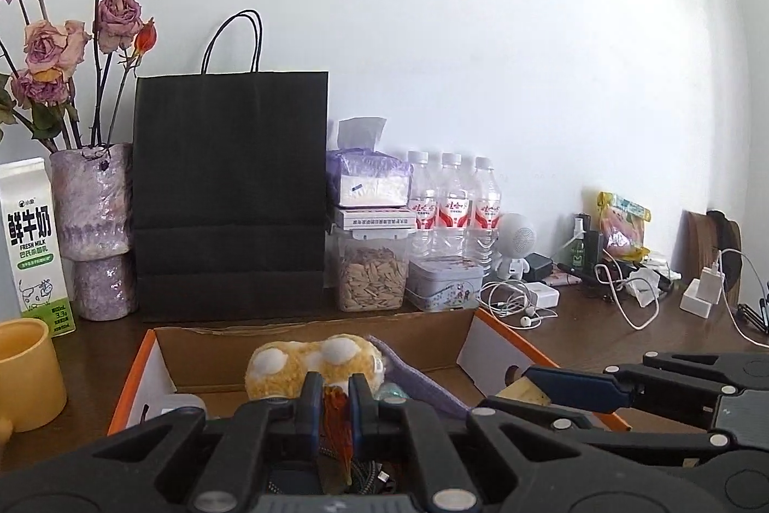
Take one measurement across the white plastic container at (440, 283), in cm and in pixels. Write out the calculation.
True size ≈ 11.7 cm
Edges: (406, 286), (482, 282)
Apparent size = √((482 − 406)² + (286 − 282)²) = 76 px
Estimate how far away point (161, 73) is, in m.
0.516
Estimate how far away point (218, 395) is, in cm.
36.8
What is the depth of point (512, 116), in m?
0.656
